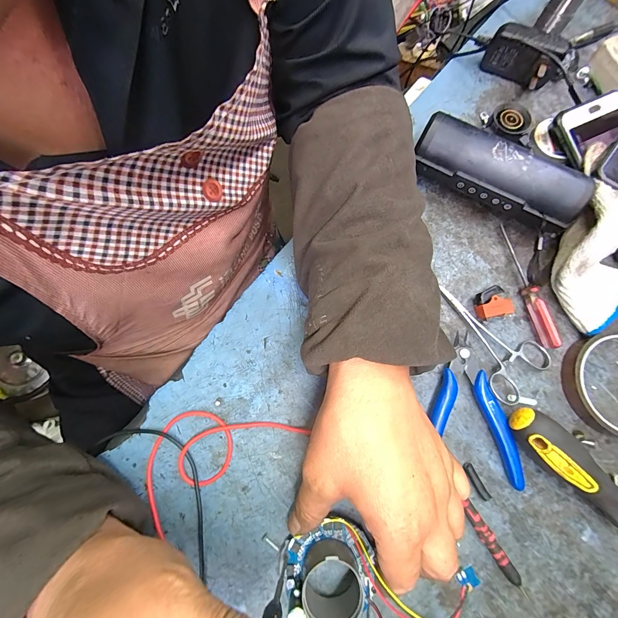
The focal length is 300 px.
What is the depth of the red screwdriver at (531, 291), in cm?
27.9
